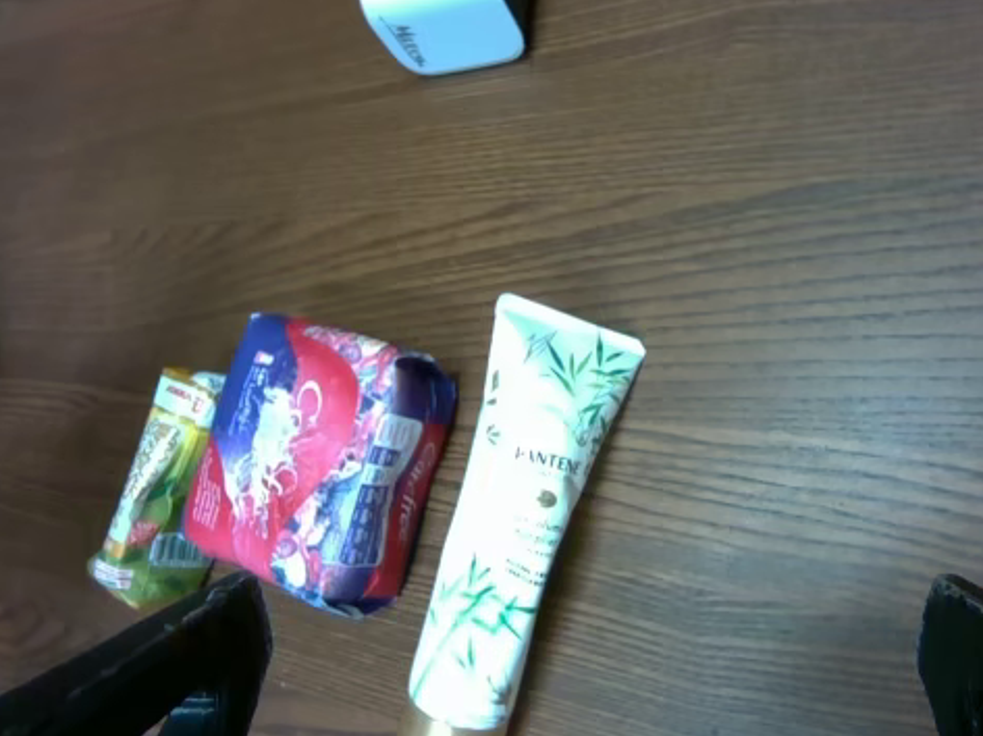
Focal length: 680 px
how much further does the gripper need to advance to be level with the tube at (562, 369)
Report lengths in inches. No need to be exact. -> 8 in
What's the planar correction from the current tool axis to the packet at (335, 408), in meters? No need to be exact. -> left 0.12 m and down 0.08 m
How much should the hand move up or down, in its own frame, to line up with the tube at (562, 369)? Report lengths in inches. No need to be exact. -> down 2 in
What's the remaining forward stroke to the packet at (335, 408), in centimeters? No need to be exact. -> 20 cm
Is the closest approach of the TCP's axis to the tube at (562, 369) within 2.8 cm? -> no
